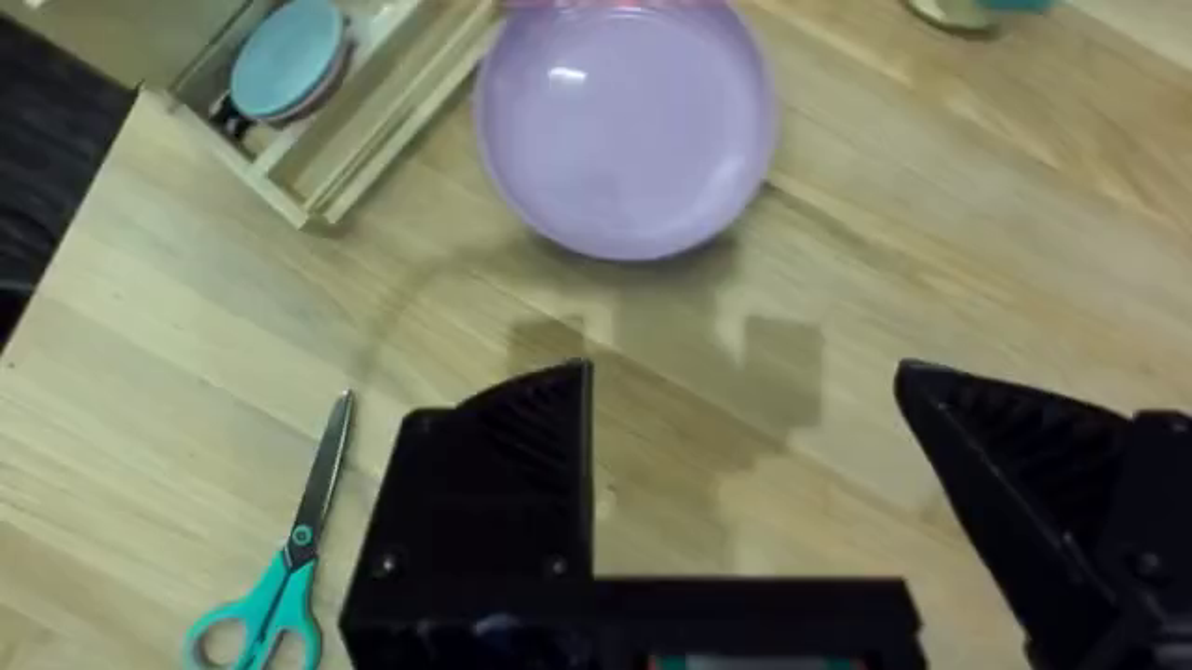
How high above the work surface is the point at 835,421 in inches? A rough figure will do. Its height is 0 inches.
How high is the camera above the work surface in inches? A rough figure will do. The camera is at 17 inches.
